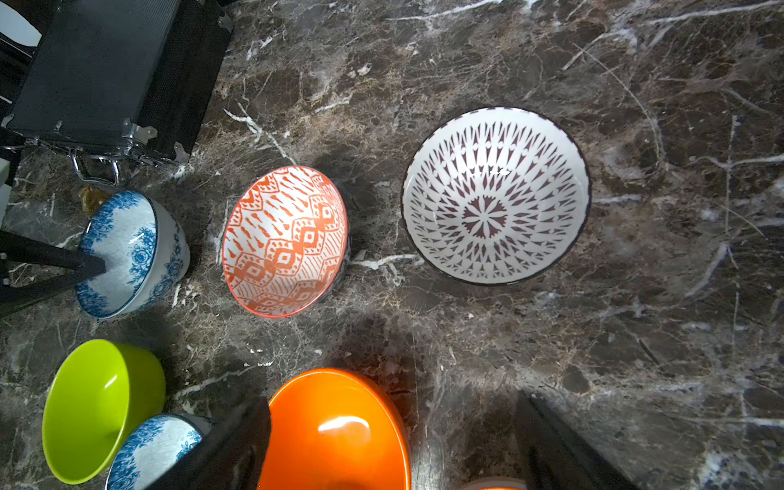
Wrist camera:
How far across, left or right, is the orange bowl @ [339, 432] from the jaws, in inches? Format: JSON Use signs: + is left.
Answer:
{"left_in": 1.6}
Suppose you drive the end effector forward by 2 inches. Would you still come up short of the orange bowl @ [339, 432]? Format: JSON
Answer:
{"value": true}
